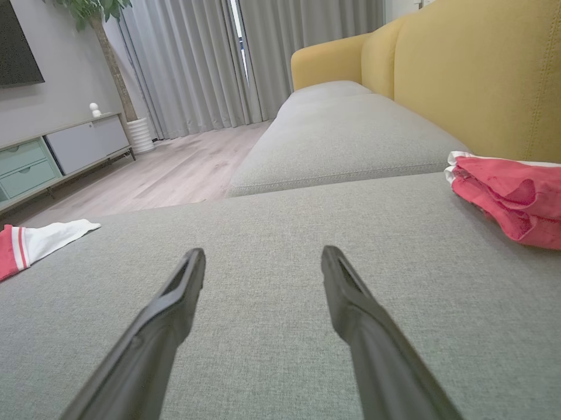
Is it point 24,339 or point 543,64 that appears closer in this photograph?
point 24,339

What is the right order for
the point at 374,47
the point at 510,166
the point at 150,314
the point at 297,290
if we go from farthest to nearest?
the point at 374,47
the point at 510,166
the point at 297,290
the point at 150,314

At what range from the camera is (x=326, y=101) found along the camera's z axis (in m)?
1.402

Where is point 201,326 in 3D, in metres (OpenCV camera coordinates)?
(-0.064, 0.095, 0.224)

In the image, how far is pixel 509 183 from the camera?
25.7cm

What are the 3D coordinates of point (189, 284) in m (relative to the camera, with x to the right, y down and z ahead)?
(-0.028, 0.023, 0.086)

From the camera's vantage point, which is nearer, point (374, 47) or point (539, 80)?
point (539, 80)

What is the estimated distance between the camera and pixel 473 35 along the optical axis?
66.6 cm

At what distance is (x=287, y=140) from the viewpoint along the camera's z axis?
84.1 cm

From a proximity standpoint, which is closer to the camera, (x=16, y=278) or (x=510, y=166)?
(x=510, y=166)

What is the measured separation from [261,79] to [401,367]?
3861 millimetres

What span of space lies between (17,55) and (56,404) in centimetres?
302.4

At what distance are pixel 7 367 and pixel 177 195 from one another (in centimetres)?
160.6

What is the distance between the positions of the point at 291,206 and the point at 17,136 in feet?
9.122

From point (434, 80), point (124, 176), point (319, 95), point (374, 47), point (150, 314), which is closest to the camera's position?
point (150, 314)

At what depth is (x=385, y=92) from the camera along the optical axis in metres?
1.613

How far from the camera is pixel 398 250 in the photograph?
0.887 ft

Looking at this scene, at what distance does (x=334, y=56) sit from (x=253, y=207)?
256.7 centimetres

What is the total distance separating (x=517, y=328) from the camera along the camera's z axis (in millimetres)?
187

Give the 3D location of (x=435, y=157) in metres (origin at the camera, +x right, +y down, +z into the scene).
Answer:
(0.311, -0.104, 0.610)

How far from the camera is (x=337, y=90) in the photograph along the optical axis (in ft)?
6.143

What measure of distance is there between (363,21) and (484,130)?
320.8cm

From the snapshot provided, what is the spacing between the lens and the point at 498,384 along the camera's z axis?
16.0 cm
